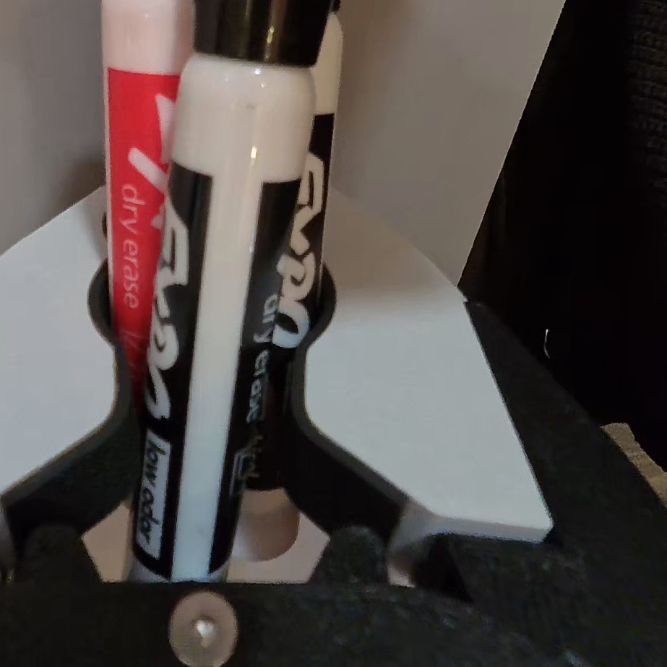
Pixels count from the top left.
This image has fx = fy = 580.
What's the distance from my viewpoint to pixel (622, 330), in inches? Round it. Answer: roughly 12 inches
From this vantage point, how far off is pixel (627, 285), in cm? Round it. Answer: roughly 29 centimeters
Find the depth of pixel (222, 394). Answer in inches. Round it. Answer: roughly 3 inches
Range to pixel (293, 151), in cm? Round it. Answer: roughly 7 centimeters
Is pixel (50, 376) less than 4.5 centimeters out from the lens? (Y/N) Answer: N
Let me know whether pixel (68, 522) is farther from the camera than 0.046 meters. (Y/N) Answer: Y
